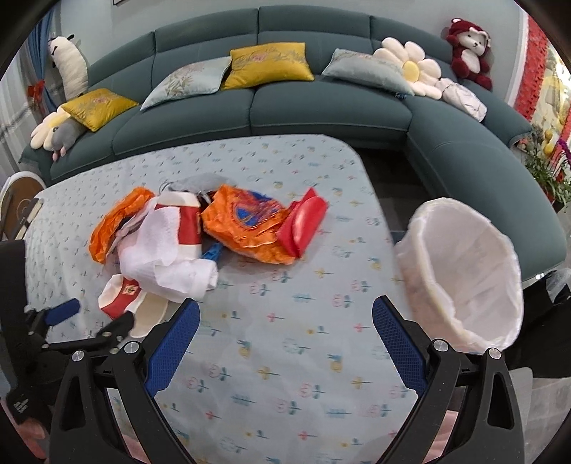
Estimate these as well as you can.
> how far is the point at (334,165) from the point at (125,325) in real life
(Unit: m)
Just about 0.367 metres.
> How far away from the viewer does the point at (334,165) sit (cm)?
Depth: 35.9 centimetres.
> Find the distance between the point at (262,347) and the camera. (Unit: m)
It's about 0.211 metres away.
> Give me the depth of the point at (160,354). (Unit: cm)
6.9 centimetres or so.
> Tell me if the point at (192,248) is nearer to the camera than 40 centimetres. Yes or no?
yes
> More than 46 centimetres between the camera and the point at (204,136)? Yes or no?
yes
